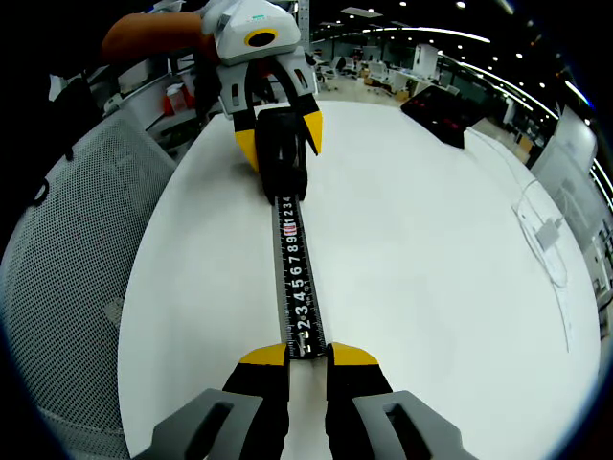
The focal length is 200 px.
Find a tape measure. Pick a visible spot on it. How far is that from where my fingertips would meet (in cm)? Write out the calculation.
Where the fingertips would meet: at (315, 336), depth ≈ 12.5 cm
Tape measure: at (305, 339), depth ≈ 11.6 cm
Ahead = object depth - fingertip depth = 11.6 - 12.5 = -0.9 cm
Right of the fingertips ≈ -0.6 cm
Down from the fingertips ≈ -0.2 cm
Total distance = √(ahead² + right² + down²) = √((-0.9)² + (-0.6)² + (-0.2)²) = 1.1 cm
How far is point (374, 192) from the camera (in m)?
0.211
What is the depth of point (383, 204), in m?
0.201
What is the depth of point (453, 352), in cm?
11.5
